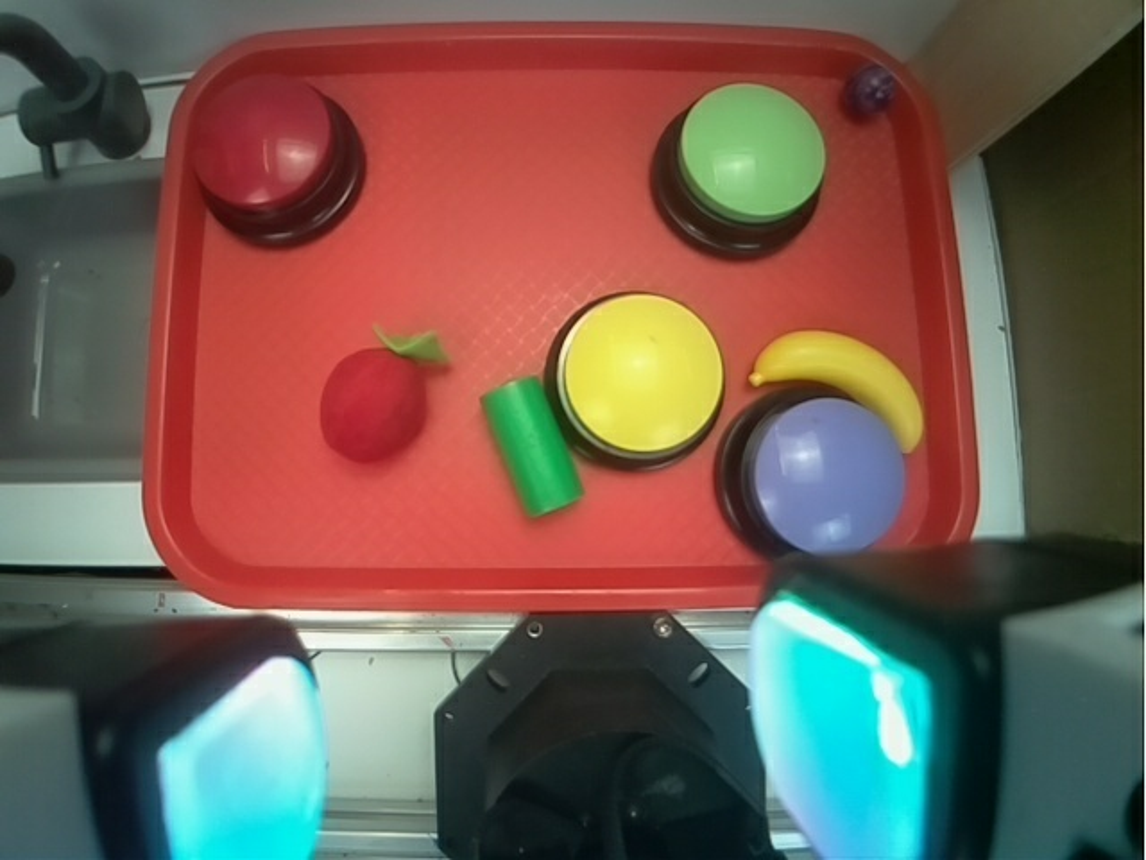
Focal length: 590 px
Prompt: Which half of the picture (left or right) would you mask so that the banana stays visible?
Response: left

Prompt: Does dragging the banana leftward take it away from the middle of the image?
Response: no

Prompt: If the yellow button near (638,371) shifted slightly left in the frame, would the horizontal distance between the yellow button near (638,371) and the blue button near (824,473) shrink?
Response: no

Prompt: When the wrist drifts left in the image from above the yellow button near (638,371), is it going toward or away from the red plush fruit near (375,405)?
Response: toward

